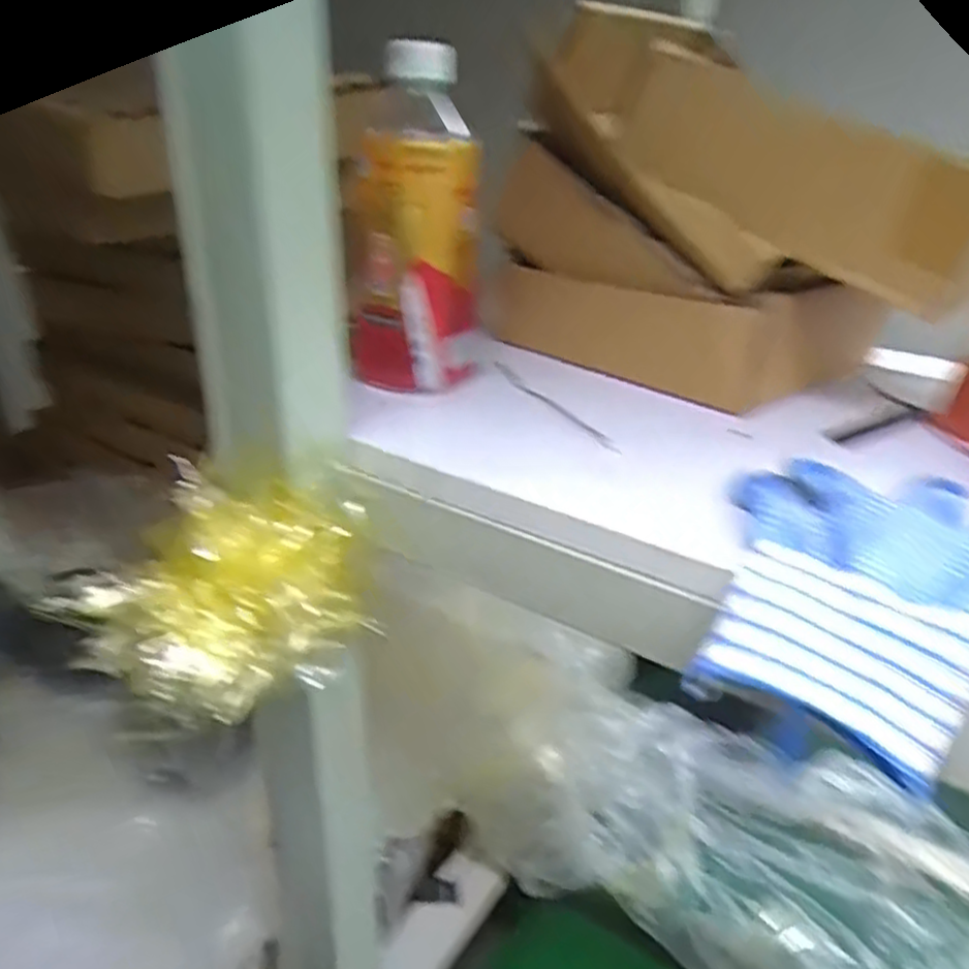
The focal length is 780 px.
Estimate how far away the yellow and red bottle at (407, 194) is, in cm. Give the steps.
Edges: (414, 38), (414, 392)
Actual size ≈ 19.5 cm
Size in the image = 392 − 38 = 354 px
Distance from the camera = focal length × actual size / size in the image = 780 × 19.5 / 354 = 43.0 cm
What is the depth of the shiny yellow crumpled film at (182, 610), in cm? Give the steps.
Edges: (35, 603), (369, 601)
Actual size ≈ 14.9 cm
Size in the image = √((369 − 35)² + (603 − 601)²) = 334 px
Distance from the camera = focal length × actual size / size in the image = 780 × 14.9 / 334 = 34.8 cm
